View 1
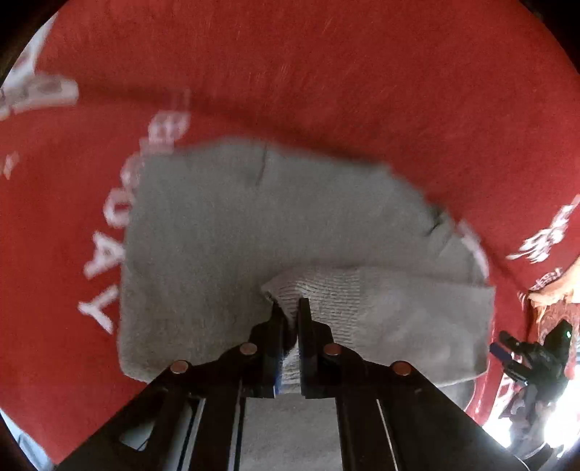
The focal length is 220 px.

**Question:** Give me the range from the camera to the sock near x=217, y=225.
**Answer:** 165 millimeters or so.

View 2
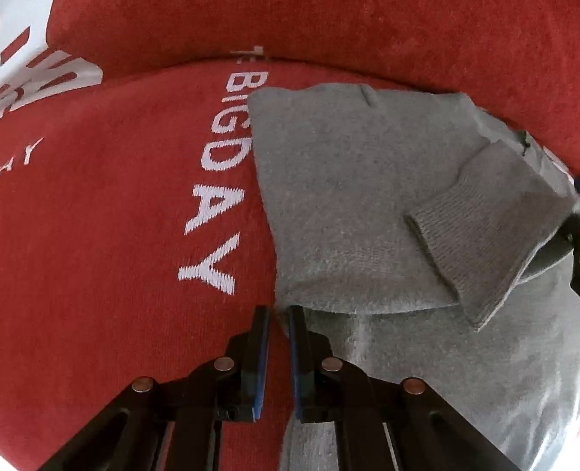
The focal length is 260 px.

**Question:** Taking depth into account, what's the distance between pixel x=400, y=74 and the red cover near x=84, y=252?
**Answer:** Roughly 336 millimeters.

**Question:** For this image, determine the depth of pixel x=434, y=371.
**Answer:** The depth is 135 millimeters.

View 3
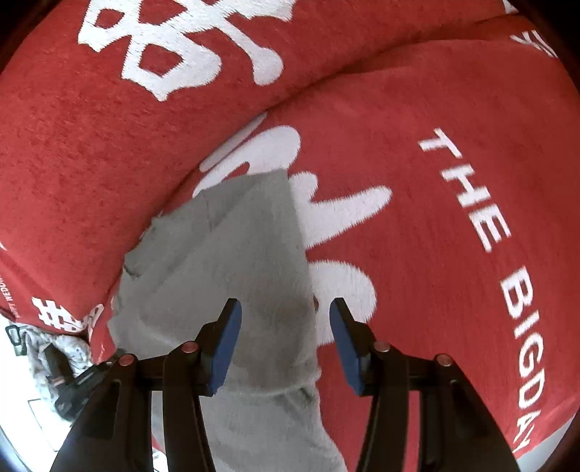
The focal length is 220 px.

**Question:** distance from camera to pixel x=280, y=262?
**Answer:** I'd estimate 166 millimeters.

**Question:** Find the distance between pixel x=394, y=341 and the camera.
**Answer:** 128 millimeters, roughly.

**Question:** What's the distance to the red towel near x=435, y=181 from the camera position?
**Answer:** Depth: 130 millimeters.

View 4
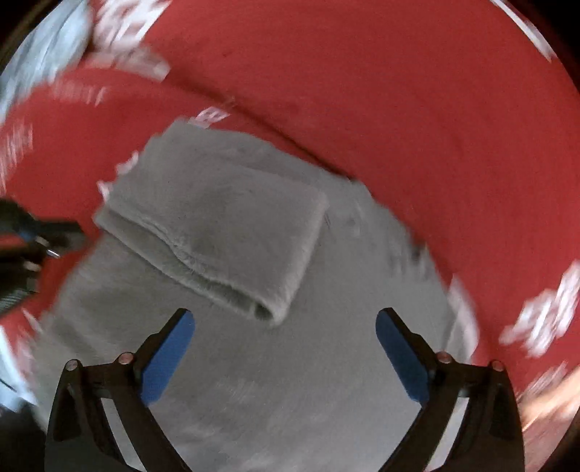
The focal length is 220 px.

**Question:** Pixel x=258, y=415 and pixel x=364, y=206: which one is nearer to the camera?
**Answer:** Pixel x=258, y=415 is nearer the lens.

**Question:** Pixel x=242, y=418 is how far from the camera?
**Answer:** Its depth is about 129 millimeters.

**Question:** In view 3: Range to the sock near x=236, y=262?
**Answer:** Roughly 182 millimeters.

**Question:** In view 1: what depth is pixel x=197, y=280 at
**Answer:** I'd say 150 millimeters.

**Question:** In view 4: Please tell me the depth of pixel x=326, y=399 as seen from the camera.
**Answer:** It's about 154 millimeters away.

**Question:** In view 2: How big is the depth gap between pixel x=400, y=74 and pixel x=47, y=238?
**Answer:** Depth difference is 62 millimeters.

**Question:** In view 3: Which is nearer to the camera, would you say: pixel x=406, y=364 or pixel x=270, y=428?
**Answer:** Closer: pixel x=406, y=364

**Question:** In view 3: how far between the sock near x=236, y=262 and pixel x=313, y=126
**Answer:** Close to 140 millimeters.

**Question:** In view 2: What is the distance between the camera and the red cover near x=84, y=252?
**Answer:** Roughly 160 millimeters from the viewpoint.

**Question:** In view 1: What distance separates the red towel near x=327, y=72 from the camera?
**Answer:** It's 128 millimeters away.

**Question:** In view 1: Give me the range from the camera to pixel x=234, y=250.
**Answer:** I'd say 164 millimeters.

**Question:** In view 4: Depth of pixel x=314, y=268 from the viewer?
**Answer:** I'd estimate 196 millimeters.

